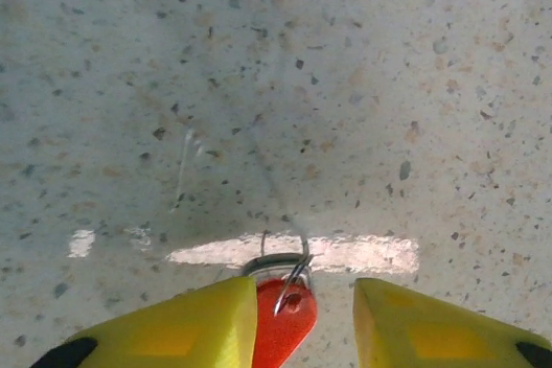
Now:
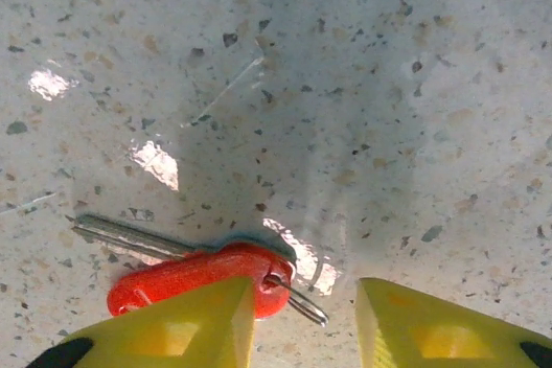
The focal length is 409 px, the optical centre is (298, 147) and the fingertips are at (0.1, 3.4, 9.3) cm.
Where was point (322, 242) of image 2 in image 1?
[329, 229]
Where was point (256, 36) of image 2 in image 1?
[175, 119]
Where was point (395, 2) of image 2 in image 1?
[251, 33]
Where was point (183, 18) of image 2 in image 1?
[119, 140]
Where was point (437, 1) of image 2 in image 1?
[279, 13]
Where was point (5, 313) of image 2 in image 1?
out of view
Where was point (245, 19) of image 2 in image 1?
[160, 113]
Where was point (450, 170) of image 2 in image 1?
[380, 117]
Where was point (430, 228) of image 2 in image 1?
[400, 167]
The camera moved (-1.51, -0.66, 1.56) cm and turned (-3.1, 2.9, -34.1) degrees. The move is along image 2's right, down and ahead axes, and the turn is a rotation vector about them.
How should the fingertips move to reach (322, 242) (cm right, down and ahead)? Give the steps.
In image 1: (329, 229)
Lens distortion: small
With the camera's turn undone = (329, 229) rotated by (3.1, -2.9, 34.1) degrees = (265, 205)
Parallax in x = 265 - 322 = -57 px
Pixels from centre = 265 - 298 = -33 px
Depth = (focal length × move right - pixels from centre × move ahead) / parallax = (409 × (-1.51) - (-33) × 1.56) / (-57) = (-617.59 - (-51.48)) / (-57) = -566.11 / (-57) = 9.9 cm
Right of the camera = (x - centre x) × depth / focal length = (322 - 298) × 9.9 / 409 = 0.6 cm
Down from the camera = (y - centre y) × depth / focal length = (242 - 147) × 9.9 / 409 = 2.3 cm
Offset = (right, down, depth) - fingertips = (0.6, 2.3, 9.9) - (0.1, 3.4, 9.3) = (0.5, -1.1, 0.6) cm
Between the fingers? maybe
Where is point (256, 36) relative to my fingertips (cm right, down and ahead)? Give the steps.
In image 1: (175, 119)
Lens distortion: small
With the camera's turn undone = (175, 119) rotated by (3.1, -2.9, 34.1) degrees = (196, 25)
Parallax in x = 196 - 256 = -60 px
Pixels from centre = 196 - 298 = -102 px
Depth = (focal length × move right - pixels from centre × move ahead) / parallax = (409 × (-1.51) - (-102) × 1.56) / (-60) = (-617.59 - (-159.12)) / (-60) = -458.47 / (-60) = 7.6 cm
Right of the camera = (x - centre x) × depth / focal length = (256 - 298) × 7.6 / 409 = -0.8 cm
Down from the camera = (y - centre y) × depth / focal length = (36 - 147) × 7.6 / 409 = -2.1 cm
Offset = (right, down, depth) - fingertips = (-0.8, -2.1, 7.6) - (0.1, 3.4, 9.3) = (-0.9, -5.5, -1.7) cm
Between the fingers? no
